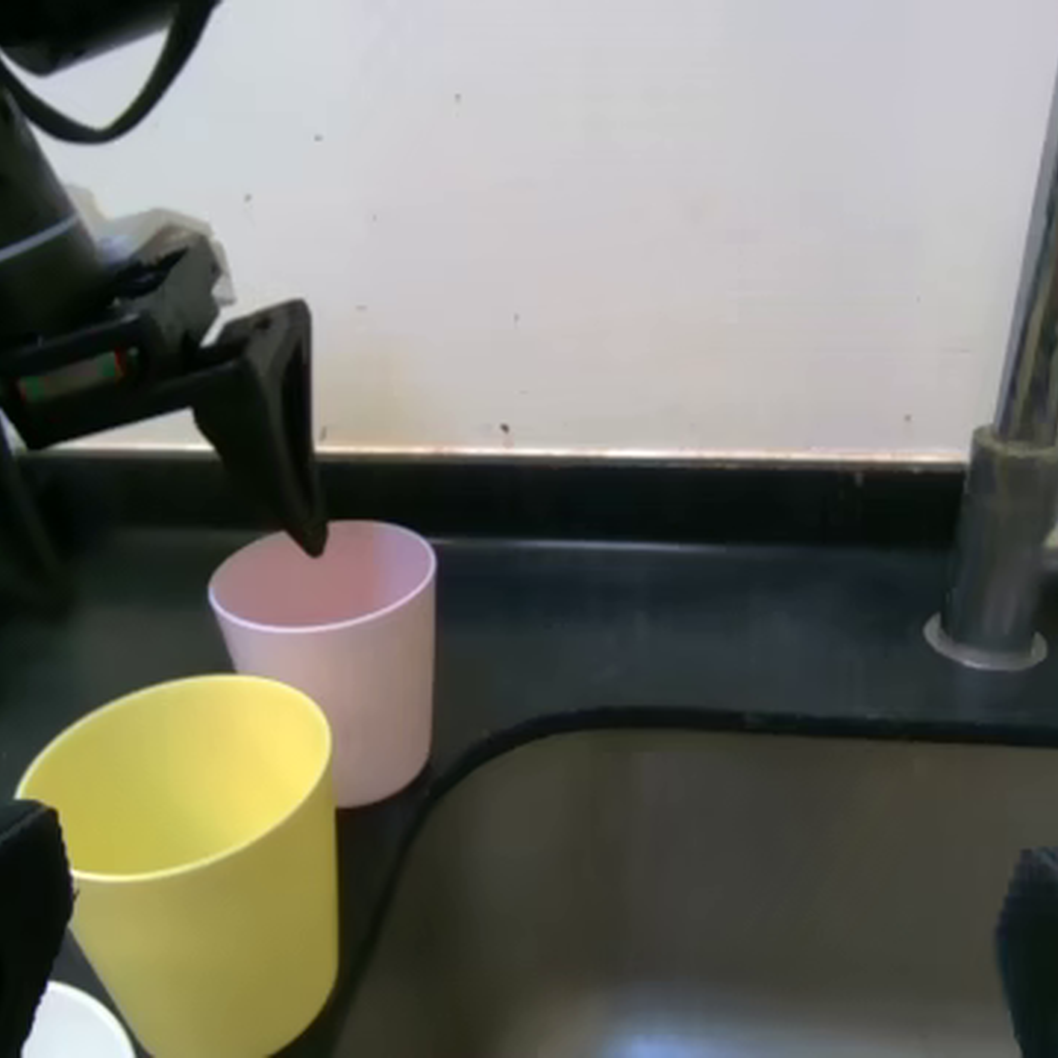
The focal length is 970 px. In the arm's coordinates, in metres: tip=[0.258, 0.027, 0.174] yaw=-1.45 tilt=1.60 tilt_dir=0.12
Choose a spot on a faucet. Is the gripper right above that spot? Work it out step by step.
Faucet: pixel (1053, 327)
Spot straight below the gripper: below the image
Gap right in the image ≈ 0.186 m
Gap up in the image ≈ 0.285 m
Image right, in the arm's axes = (cos(yaw), sin(yaw)) = (cos(-1.45), sin(-1.45)) = (0.121, -0.993)
Image up, in the arm's axes = (-sin(yaw), cos(yaw)) = (0.993, 0.121)
Move = gap right × image right + gap up × image up = 0.186 × (0.121, -0.993) + 0.285 × (0.993, 0.121) = (0.306, -0.150) m
Goal = tip + move = (0.258, 0.027) + (0.306, -0.150) = (0.564, -0.123) m
Length of the move = √(0.306² + (-0.150)²) = 0.341 m
Lined up (within 0.02 m)? 0.341 ≥ 0.02, so no
